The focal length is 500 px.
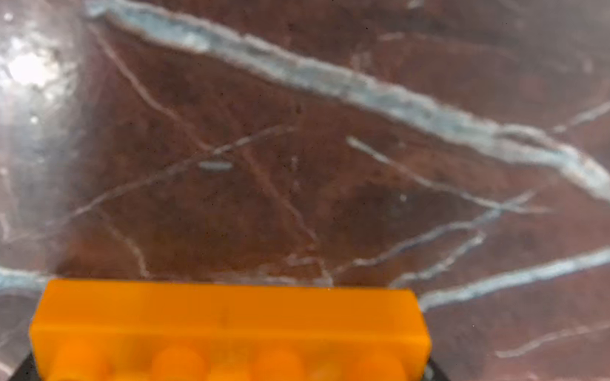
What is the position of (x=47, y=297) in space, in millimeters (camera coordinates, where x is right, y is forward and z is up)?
(-44, 83, -17)

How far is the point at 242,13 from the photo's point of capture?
0.203 ft

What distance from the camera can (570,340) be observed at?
107 mm

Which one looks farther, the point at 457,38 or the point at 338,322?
the point at 338,322

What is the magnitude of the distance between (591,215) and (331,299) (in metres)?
0.04

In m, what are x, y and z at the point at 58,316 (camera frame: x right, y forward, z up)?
(-0.041, 0.082, -0.019)

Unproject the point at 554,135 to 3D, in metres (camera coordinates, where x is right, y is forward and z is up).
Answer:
(0.035, 0.078, 0.008)

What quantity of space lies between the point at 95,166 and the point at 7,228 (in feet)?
0.07

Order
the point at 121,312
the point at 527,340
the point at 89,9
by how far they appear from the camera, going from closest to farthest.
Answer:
the point at 89,9
the point at 121,312
the point at 527,340

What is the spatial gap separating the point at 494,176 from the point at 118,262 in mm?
62

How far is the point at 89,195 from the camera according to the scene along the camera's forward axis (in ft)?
0.25

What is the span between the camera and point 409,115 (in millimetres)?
74

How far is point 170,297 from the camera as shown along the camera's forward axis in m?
0.09

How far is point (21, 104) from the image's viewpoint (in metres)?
0.07

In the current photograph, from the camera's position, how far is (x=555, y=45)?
70mm

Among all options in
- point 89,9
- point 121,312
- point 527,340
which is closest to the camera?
point 89,9

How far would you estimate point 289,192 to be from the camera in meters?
0.08

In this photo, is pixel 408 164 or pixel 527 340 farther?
pixel 527 340

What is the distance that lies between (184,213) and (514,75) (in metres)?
0.05

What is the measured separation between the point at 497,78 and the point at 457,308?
43 mm

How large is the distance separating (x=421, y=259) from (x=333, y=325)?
0.02 m

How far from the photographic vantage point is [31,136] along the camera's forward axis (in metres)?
0.07

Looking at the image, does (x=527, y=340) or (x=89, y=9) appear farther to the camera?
(x=527, y=340)
